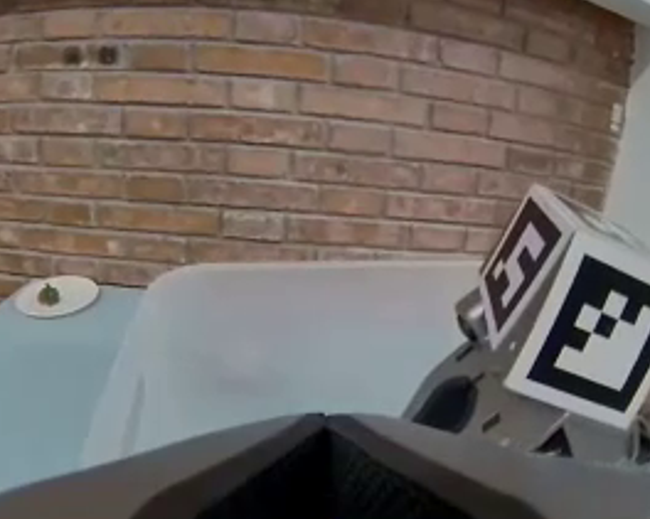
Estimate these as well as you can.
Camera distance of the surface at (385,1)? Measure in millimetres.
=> 542
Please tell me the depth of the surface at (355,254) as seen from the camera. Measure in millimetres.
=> 705
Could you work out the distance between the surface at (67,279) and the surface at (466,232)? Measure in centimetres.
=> 79.7
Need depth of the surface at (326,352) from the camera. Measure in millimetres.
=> 329
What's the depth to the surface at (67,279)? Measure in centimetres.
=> 63.8
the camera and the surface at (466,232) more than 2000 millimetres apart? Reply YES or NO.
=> NO.
